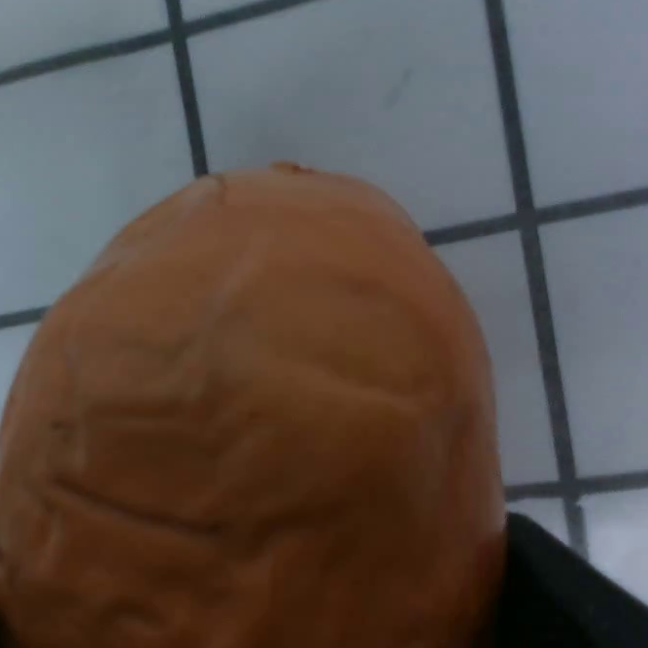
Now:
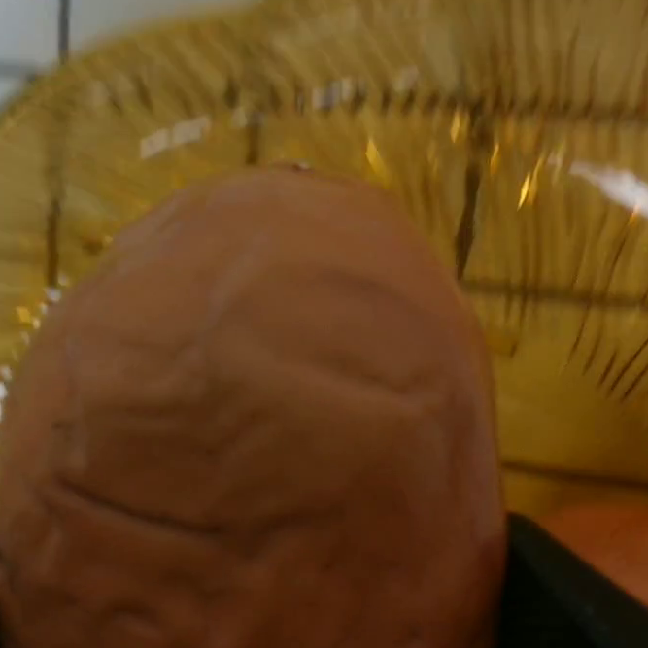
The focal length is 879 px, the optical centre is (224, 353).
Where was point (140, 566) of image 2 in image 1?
moved
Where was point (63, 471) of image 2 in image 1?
moved
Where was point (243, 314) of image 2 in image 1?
moved
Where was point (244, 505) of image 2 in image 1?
moved
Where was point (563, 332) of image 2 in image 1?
out of view
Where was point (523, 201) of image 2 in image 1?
out of view
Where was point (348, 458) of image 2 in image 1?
moved
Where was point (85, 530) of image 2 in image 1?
moved
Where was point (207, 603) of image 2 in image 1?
moved
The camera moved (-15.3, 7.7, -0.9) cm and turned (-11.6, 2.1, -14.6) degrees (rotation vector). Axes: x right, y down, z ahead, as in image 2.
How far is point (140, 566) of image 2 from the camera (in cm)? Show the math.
Same point in image 1: it moved, so can't triangulate
Depth by eye ≈ 8.1 cm
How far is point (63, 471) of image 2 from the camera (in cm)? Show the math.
Same point in image 1: it moved, so can't triangulate
Depth by eye ≈ 8.3 cm
